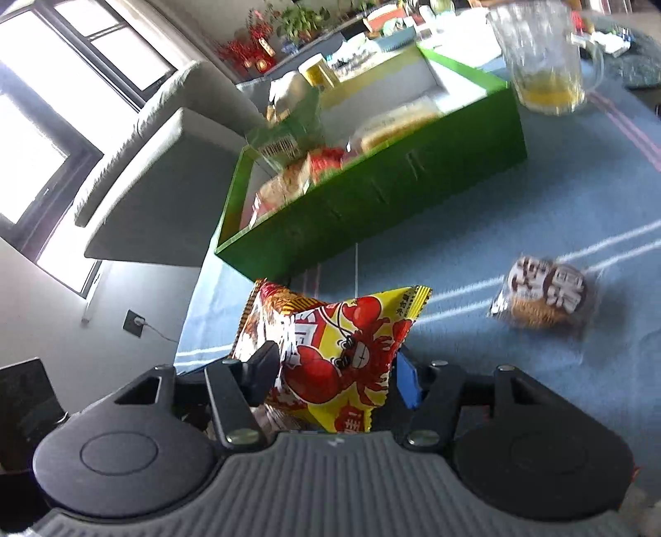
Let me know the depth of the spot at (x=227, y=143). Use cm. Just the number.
53.1
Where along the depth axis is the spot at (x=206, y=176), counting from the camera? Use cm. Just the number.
56.7
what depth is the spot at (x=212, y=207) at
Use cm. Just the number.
69.0
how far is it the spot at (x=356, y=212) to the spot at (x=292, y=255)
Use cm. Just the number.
6.9
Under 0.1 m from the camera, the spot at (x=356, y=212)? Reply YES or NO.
NO
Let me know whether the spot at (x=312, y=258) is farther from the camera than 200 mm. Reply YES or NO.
YES
